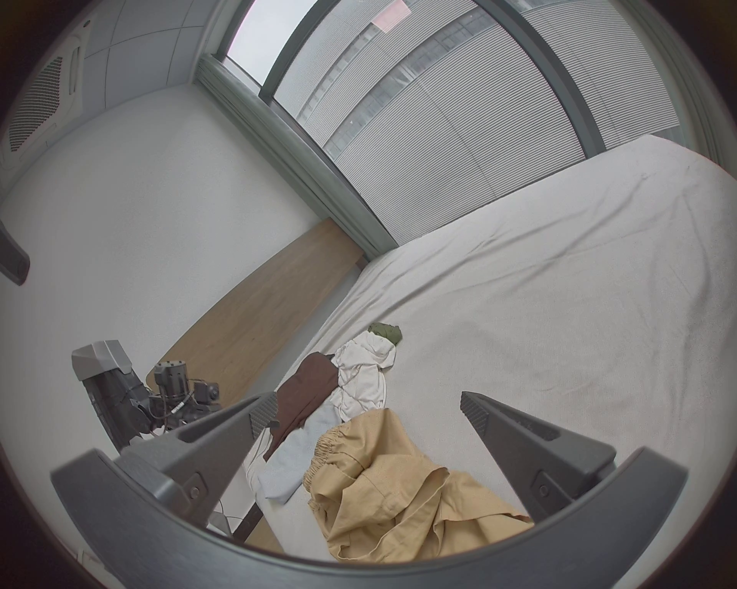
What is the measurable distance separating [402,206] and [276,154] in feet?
3.29

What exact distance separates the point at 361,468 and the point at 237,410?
26.0 cm

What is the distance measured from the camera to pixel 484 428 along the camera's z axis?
68mm

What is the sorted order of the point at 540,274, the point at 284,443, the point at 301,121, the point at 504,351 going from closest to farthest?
the point at 504,351 → the point at 540,274 → the point at 284,443 → the point at 301,121

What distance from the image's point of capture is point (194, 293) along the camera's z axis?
0.80 meters

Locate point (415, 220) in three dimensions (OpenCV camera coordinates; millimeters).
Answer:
(326, -507, 1279)

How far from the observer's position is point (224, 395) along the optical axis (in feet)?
2.35

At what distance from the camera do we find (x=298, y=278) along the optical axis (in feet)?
3.74

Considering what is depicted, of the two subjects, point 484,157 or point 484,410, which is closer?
point 484,410

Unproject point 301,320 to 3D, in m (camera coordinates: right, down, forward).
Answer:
(-0.366, 0.141, 1.074)

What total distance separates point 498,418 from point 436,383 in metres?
0.34

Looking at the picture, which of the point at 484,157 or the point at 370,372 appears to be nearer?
the point at 370,372

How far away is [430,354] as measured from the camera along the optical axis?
0.43m

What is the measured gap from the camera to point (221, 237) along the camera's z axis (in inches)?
37.56

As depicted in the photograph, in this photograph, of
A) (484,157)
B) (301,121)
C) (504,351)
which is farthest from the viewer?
(301,121)

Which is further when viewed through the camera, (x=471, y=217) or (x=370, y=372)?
(x=471, y=217)

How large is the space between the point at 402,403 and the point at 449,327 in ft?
0.68

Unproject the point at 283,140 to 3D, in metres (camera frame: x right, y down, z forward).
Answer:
(-0.569, -1.052, 1.078)

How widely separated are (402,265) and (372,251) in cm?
52.1

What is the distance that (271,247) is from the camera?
1149 mm

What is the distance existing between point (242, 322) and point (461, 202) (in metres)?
1.38

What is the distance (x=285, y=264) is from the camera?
111.6 cm

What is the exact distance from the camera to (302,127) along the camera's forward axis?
1.17 m
